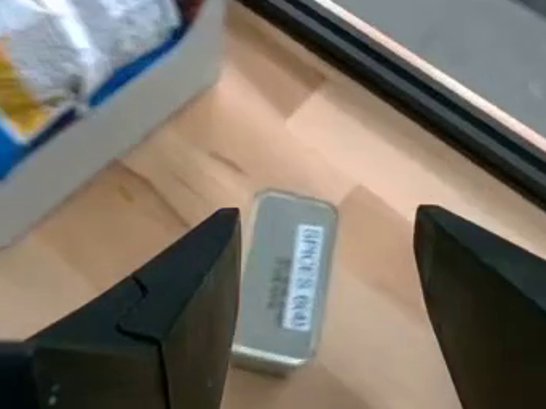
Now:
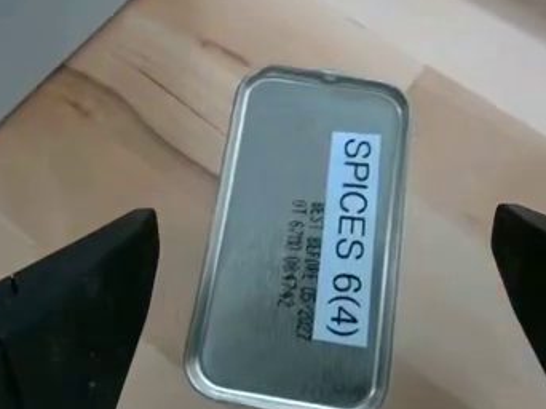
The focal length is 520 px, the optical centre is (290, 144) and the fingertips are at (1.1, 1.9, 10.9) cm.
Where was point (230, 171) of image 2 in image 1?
[247, 241]
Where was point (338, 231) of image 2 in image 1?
[298, 274]
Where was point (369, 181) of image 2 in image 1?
[315, 250]
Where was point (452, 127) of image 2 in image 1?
[369, 224]
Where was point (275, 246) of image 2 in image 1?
[267, 279]
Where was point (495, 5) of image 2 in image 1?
[405, 148]
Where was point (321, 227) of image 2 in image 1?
[290, 272]
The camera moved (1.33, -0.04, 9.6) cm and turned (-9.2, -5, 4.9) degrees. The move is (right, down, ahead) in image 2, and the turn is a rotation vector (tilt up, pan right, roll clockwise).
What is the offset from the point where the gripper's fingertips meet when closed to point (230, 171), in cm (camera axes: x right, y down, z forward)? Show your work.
In image 1: (247, 241)
Lens distortion: small
Corrected for the turn = (247, 241) rotated by (9.2, 5, -4.9) degrees = (298, 158)
Shift in x = 298 - 230 = 68 px
Pixels from centre = 298 - 290 = 8 px
Depth = (focal length * move right - pixels from centre * move ahead) / shift = (520 * 1.33 - 8 * 9.6) / 68 = (691.6 - 76.8) / 68 = 614.8 / 68 = 9.0 cm
Right of the camera = (x - centre x) * depth / focal length = (230 - 290) * 9.0 / 520 = -1.0 cm
Down from the camera = (y - centre y) * depth / focal length = (171 - 144) * 9.0 / 520 = 0.5 cm
From the fingertips = (right, down, depth) - fingertips = (-1.0, 0.5, 9.0) - (1.1, 1.9, 10.9) = (-2.1, -1.4, -1.9) cm
Would the fingertips close on that exact spot? no
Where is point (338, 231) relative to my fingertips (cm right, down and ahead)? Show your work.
In image 1: (298, 274)
Lens distortion: small
Corrected for the turn = (298, 274) rotated by (9.2, 5, -4.9) degrees = (350, 186)
Shift in y = 186 - 231 = -45 px
Pixels from centre = 186 - 144 = 42 px
Depth = (focal length * move down - pixels from centre * move ahead) / shift = (520 * (-0.04) - 42 * 9.6) / (-45) = (-20.8 - 403.2) / (-45) = -424 / (-45) = 9.4 cm
Right of the camera = (x - centre x) * depth / focal length = (338 - 290) * 9.4 / 520 = 0.9 cm
Down from the camera = (y - centre y) * depth / focal length = (231 - 144) * 9.4 / 520 = 1.6 cm
From the fingertips = (right, down, depth) - fingertips = (0.9, 1.6, 9.4) - (1.1, 1.9, 10.9) = (-0.2, -0.3, -1.5) cm
Would the fingertips close on that exact spot? yes
